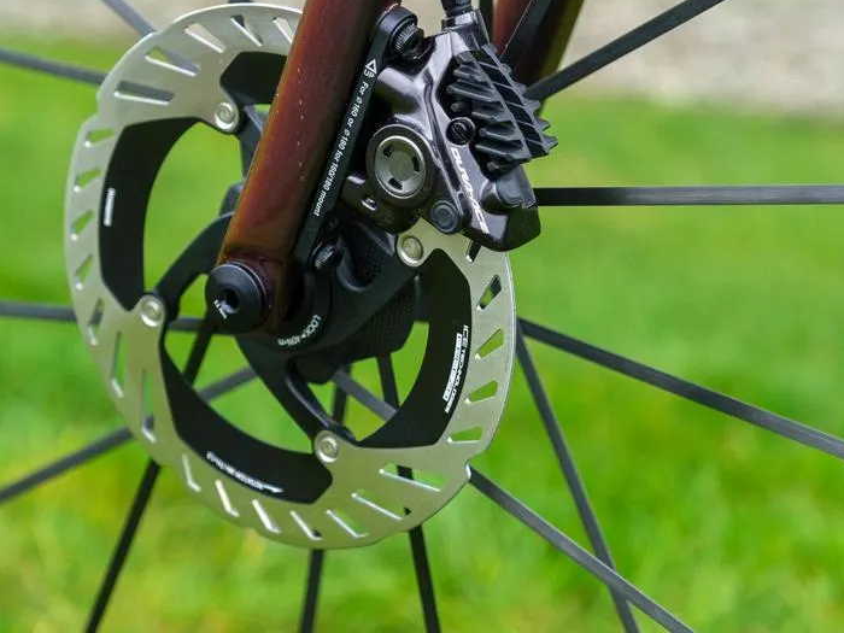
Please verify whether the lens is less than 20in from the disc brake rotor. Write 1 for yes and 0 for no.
0
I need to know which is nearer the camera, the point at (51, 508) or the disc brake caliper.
The disc brake caliper.
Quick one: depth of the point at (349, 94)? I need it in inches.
24.5in.
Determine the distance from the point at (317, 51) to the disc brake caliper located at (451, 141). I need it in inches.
1.8in.
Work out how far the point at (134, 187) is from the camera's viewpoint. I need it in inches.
26.8in.
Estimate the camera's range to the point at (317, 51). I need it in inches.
24.5in.
